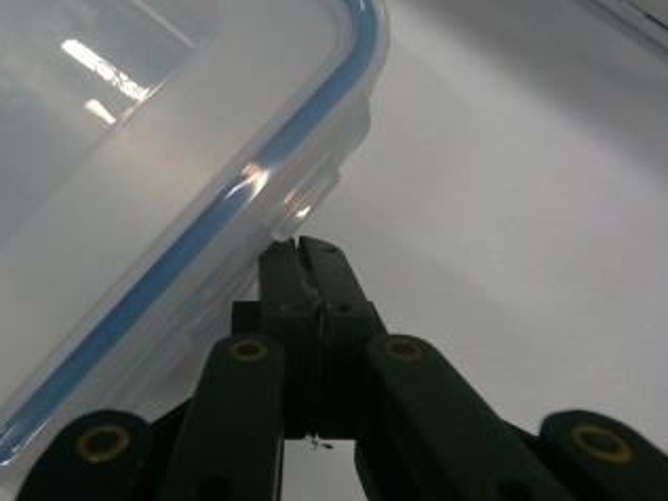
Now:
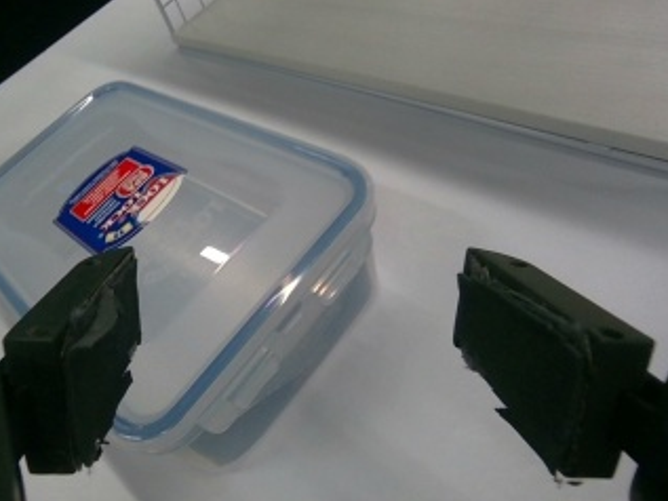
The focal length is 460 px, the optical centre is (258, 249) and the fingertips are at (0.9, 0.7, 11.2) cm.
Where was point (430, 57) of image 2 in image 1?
out of view
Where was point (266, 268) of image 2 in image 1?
[205, 142]
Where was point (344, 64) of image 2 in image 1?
out of view
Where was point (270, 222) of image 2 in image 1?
[203, 59]
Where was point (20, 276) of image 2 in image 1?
out of view
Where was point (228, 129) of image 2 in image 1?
out of view
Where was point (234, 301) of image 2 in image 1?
[145, 197]
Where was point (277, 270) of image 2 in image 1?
[226, 148]
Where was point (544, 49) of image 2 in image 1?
out of view
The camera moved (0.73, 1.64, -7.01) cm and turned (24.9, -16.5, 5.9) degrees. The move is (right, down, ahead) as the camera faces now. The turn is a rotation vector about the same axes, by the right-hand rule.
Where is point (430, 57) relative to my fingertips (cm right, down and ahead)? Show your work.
In image 1: out of view, so can't triangulate
Depth ≈ 28.2 cm
Right of the camera ≈ 10.7 cm
Down from the camera ≈ -11.9 cm
From the fingertips = (right, down, depth) − fingertips = (10.7, -11.9, 28.2) − (0.9, 0.7, 11.2) = (9.8, -12.6, 17.0) cm
Between the fingers? no
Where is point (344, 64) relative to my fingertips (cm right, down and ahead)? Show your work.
In image 1: out of view, so can't triangulate
Depth ≈ 30.3 cm
Right of the camera = (x − centre x) × depth / focal length = (344 − 258) × 30.3 / 460 = 5.7 cm
Down from the camera = (y − centre y) × depth / focal length = (64 − 249) × 30.3 / 460 = -12.2 cm
From the fingertips = (right, down, depth) − fingertips = (5.7, -12.2, 30.3) − (0.9, 0.7, 11.2) = (4.8, -12.9, 19.1) cm
Between the fingers? no
